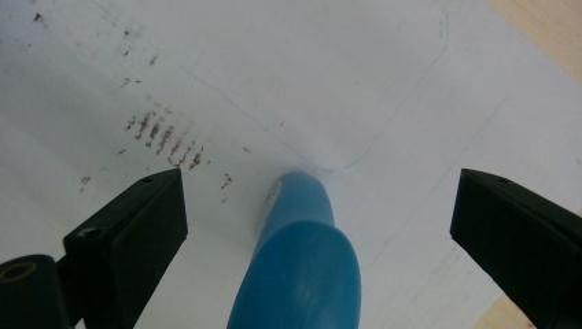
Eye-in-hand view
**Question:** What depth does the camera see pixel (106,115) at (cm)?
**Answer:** Roughly 27 centimetres.

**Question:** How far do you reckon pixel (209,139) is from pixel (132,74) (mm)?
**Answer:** It's about 87 millimetres.

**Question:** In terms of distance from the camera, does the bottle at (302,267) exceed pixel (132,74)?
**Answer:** no

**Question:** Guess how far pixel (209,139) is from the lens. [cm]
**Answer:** I'd estimate 27 centimetres.

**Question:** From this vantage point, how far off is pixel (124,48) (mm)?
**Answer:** Roughly 258 millimetres from the viewpoint.

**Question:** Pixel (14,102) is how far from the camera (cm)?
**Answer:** Its depth is about 26 centimetres.

